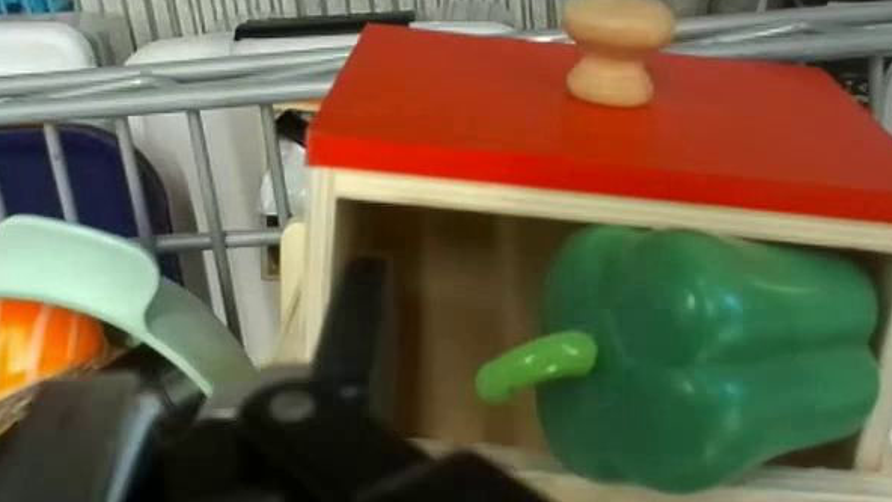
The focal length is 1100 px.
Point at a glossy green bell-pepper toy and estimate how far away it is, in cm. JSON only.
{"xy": [699, 367], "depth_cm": 17.2}
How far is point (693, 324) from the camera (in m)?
0.17
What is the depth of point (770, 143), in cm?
20.2
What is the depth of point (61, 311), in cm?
27.8
